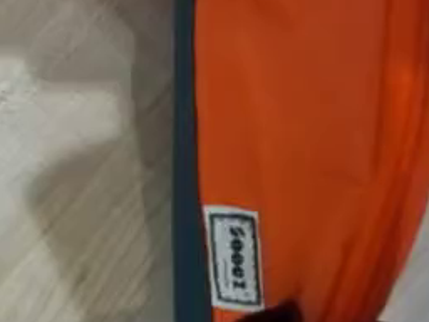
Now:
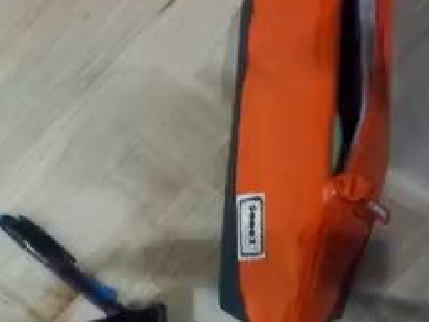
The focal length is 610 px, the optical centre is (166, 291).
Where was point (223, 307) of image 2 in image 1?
out of view
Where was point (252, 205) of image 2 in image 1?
[235, 227]
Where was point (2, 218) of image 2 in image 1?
out of view
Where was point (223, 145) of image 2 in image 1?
[159, 89]
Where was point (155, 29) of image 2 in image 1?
out of view
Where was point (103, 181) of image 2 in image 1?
out of view
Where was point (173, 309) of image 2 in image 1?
out of view
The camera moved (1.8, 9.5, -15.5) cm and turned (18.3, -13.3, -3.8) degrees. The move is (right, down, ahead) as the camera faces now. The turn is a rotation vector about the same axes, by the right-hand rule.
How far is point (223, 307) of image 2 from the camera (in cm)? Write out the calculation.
Same point in image 1: out of view, so can't triangulate
Estimated depth ~ 37.7 cm
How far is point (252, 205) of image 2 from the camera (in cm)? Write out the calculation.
Same point in image 1: (235, 227)
Lens distortion: small
Without the rotation = (235, 227) rotated by (-18.3, 13.3, 3.8) degrees = (387, 437)
Parallax in y = 437 - 205 = 232 px
Pixels from centre = 437 - 291 = 146 px
Depth = (focal length * move down - pixels from centre * move ahead) / parallax = (610 * 9.5 - 146 * (-15.5)) / 232 = (5795 - (-2263)) / 232 = 8058 / 232 = 34.7 cm
